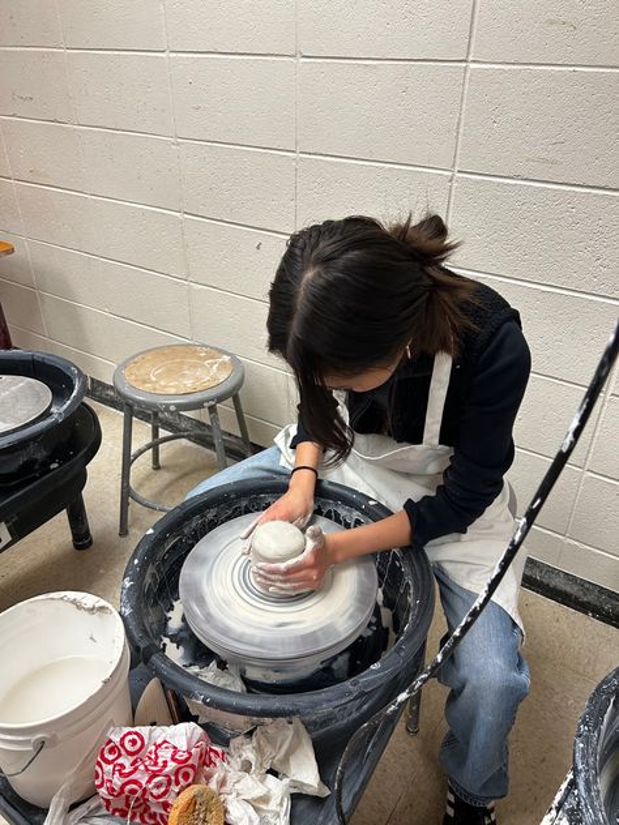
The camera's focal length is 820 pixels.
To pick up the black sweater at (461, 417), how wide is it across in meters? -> 0.46 meters
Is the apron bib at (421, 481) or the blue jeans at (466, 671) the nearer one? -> the blue jeans
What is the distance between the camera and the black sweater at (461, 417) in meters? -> 1.44 meters
